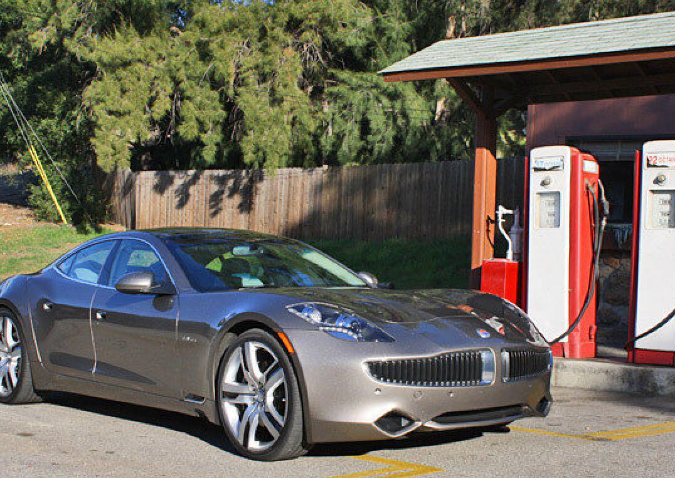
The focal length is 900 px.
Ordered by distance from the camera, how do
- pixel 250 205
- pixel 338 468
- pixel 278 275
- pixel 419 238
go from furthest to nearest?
1. pixel 250 205
2. pixel 419 238
3. pixel 278 275
4. pixel 338 468

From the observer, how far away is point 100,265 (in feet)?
22.1

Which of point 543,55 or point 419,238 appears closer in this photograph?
point 543,55

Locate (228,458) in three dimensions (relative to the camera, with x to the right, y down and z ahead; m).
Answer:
(-0.64, 1.30, 5.34)

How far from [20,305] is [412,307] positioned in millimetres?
3280

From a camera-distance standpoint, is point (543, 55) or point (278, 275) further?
point (543, 55)

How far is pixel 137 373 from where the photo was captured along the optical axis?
237 inches

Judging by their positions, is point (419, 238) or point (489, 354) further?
point (419, 238)

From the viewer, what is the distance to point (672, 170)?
8.62 meters

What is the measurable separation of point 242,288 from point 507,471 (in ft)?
6.78

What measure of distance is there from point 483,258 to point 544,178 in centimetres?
347

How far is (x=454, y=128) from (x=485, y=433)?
19124 millimetres

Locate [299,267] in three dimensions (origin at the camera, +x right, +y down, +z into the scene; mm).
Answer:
(-277, 208, 6592)

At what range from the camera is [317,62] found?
25.8 metres

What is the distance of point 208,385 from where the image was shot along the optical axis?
5.53m

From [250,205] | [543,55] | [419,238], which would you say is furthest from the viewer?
[250,205]

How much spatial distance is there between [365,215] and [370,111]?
324 cm

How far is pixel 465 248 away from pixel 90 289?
1360 cm

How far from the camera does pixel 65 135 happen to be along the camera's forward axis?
30163 mm

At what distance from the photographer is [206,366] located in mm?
5555

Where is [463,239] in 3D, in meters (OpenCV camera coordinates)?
(2.78, 0.01, 19.94)

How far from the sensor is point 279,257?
6.62m

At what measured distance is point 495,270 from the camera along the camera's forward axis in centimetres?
1032
